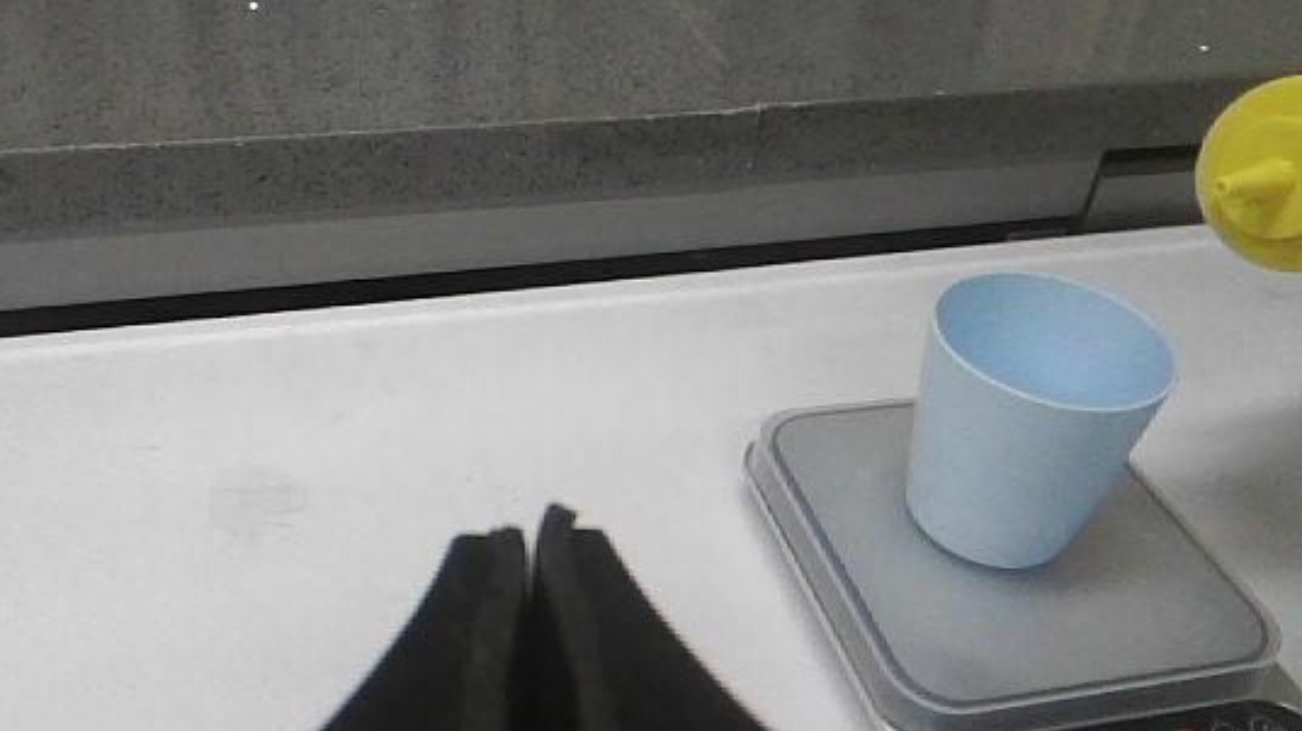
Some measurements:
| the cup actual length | 10.1 cm |
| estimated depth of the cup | 39.5 cm |
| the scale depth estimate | 38.7 cm |
